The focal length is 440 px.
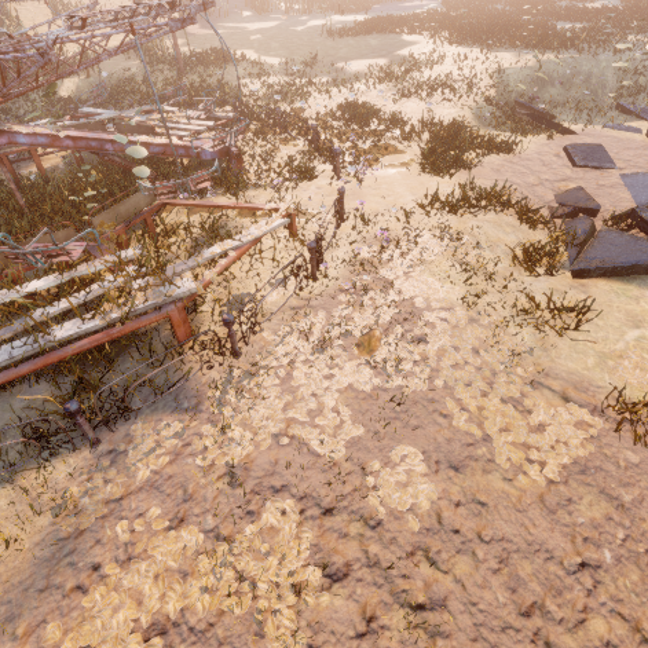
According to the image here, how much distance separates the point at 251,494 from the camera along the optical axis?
4.76 metres

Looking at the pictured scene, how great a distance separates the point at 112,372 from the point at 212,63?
669 inches

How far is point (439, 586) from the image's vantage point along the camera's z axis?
412cm

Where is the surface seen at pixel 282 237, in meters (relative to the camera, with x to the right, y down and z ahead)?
(-0.82, -1.72, 8.45)

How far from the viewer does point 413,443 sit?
5.07 meters

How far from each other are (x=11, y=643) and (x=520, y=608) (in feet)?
14.3

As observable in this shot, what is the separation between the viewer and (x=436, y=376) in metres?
5.80

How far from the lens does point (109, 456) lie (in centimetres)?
516

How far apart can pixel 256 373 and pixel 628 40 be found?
778 inches

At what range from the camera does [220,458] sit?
198 inches

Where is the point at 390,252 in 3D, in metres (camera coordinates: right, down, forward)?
(1.17, -1.30, 7.79)

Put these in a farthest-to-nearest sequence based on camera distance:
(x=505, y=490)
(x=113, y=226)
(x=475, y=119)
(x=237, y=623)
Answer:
(x=475, y=119) > (x=113, y=226) > (x=505, y=490) > (x=237, y=623)

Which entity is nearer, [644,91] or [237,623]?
[237,623]

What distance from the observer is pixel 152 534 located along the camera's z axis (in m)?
4.51

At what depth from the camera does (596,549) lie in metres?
4.57

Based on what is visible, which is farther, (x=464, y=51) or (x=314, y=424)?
(x=464, y=51)

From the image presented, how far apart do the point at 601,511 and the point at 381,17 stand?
26810 millimetres

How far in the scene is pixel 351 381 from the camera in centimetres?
571

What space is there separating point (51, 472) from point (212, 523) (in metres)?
1.96

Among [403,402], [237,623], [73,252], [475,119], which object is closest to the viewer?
[237,623]

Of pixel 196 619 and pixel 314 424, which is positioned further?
pixel 314 424

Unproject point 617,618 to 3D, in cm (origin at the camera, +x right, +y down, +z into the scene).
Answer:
(253, 252, 417)

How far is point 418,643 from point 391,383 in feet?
8.53
